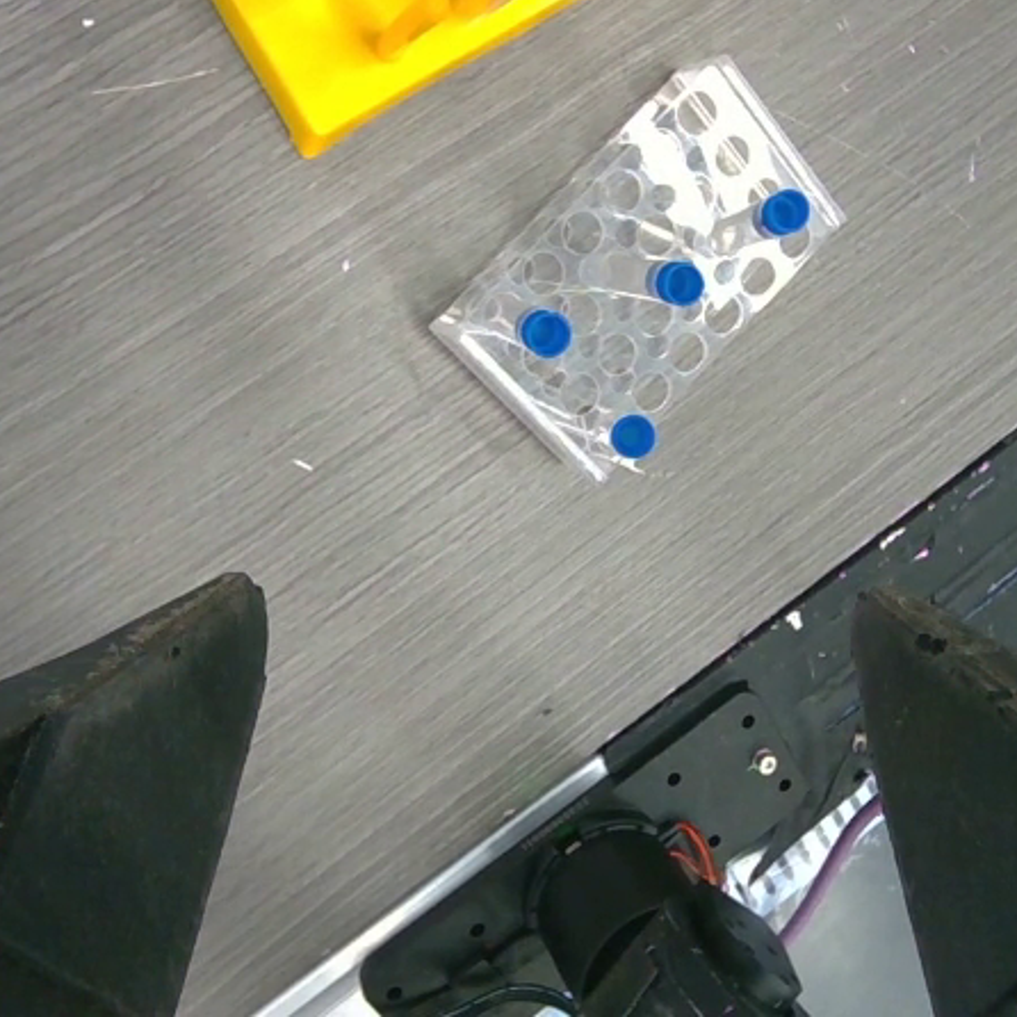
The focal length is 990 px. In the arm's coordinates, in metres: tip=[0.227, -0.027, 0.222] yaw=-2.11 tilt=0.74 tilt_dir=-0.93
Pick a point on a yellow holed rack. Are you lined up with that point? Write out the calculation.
Yellow holed rack: at (361, 3)
Going straight down, the gripper lands at: (367, 412)
Offset right in the image ~ 0.001 m
Offset up in the image ~ 0.130 m
Image right, in the arm's axes = (cos(yaw), sin(yaw)) = (cos(-2.11), sin(-2.11)) = (-0.513, -0.858)
Image up, in the arm's axes = (-sin(yaw), cos(yaw)) = (0.858, -0.513)
Move = offset right * image right + offset up * image up = 0.001 * (-0.513, -0.858) + 0.130 * (0.858, -0.513) = (0.111, -0.068) m
New position = tip + move = (0.227, -0.027) + (0.111, -0.068) = (0.338, -0.095) m
Distance to move = sqrt(0.111**2 + (-0.068)**2) = 0.130 m
Lined up (within 0.02 m)? 0.130 >= 0.02, so no
